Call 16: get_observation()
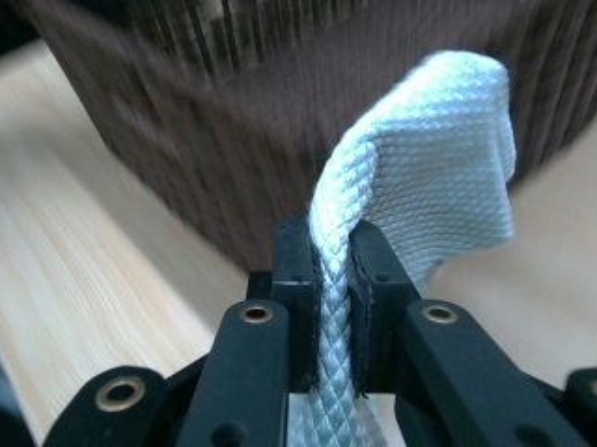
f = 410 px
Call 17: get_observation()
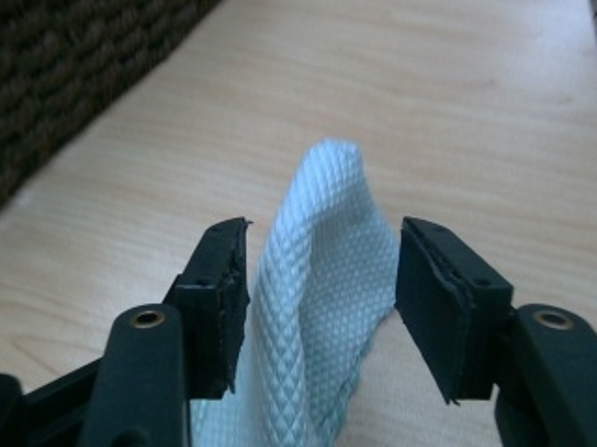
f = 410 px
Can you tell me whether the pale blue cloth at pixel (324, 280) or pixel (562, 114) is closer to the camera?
the pale blue cloth at pixel (324, 280)
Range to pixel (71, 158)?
approximately 8.1 inches
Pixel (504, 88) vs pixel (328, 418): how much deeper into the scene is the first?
approximately 4.8 inches
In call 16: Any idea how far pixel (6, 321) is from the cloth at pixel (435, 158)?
approximately 9.9 inches
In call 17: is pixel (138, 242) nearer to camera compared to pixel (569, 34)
yes
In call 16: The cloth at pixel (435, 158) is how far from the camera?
approximately 4.3 inches
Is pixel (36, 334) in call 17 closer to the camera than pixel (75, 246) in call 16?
yes
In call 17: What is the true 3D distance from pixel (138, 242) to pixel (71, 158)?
approximately 2.7 inches
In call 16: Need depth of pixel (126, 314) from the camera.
approximately 8.7 inches
